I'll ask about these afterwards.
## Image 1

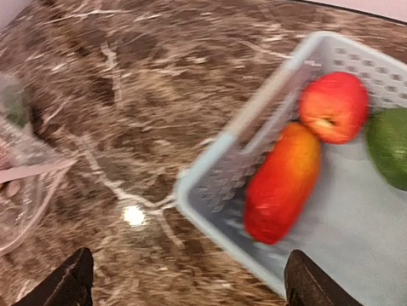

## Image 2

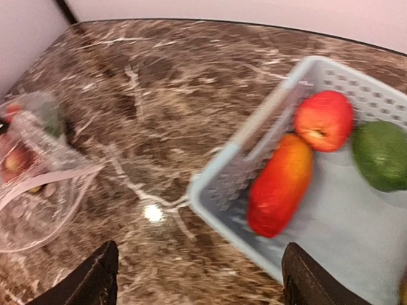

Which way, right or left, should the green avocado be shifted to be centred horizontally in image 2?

Left.

